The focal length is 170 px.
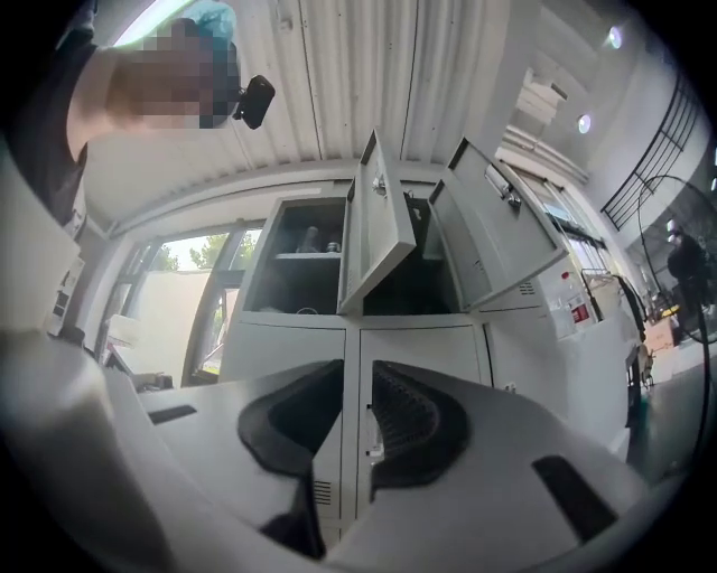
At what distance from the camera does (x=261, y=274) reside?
1.465ft

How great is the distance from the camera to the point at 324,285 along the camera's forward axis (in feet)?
2.09

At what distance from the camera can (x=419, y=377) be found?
3.02 inches

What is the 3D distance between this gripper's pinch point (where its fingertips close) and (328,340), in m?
0.25

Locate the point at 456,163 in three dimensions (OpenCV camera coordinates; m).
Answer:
(0.296, -0.357, 0.408)

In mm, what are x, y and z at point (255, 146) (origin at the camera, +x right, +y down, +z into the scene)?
(-923, -1232, 1144)

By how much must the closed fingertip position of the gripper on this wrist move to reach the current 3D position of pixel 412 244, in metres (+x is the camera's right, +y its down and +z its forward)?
(0.060, -0.090, 0.053)

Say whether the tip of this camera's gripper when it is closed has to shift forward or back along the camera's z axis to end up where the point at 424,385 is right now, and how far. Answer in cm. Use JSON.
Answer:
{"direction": "back", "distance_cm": 3.8}

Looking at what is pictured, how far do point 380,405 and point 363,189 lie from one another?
421 millimetres

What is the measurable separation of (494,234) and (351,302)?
331 mm

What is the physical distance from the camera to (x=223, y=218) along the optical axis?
150.1 centimetres

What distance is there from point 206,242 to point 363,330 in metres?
2.17

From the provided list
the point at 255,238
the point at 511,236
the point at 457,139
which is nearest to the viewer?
the point at 511,236

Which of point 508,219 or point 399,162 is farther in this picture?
point 399,162

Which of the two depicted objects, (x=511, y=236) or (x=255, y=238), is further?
(x=255, y=238)

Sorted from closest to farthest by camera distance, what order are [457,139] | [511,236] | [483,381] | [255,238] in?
[511,236], [483,381], [457,139], [255,238]

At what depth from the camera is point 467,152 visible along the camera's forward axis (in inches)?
13.93

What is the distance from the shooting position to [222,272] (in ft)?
4.12

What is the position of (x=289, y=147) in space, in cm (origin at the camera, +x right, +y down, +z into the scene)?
(-60.9, -119.9, 120.7)

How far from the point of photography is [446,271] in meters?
0.45

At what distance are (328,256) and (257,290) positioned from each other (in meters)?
0.23

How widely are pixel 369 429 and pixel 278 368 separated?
0.714 feet

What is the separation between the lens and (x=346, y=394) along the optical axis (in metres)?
0.29

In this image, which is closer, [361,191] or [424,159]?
[361,191]

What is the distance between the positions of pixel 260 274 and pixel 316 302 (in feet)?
0.79

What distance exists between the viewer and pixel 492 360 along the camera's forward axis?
0.30 meters

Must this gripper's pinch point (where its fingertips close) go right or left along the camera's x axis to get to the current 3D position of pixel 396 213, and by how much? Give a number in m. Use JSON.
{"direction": "right", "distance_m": 0.049}
